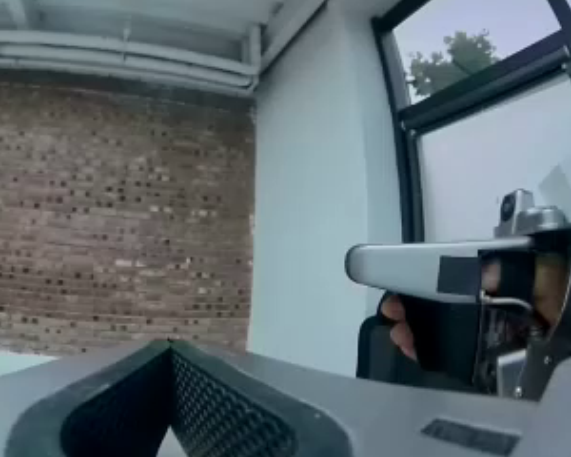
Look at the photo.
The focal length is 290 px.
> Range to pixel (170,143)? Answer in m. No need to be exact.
roughly 1.9 m
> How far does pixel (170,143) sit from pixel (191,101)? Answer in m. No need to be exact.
roughly 0.4 m
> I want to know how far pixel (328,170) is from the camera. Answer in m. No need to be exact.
roughly 1.6 m
